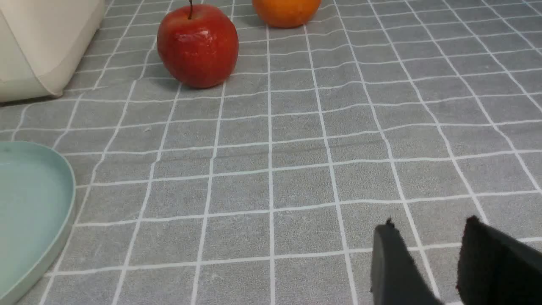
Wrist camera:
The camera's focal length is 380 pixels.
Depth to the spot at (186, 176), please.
322 millimeters
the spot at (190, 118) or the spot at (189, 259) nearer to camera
the spot at (189, 259)
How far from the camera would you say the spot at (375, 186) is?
296 millimeters
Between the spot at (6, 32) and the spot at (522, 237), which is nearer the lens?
the spot at (522, 237)
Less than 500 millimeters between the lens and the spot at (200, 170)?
yes
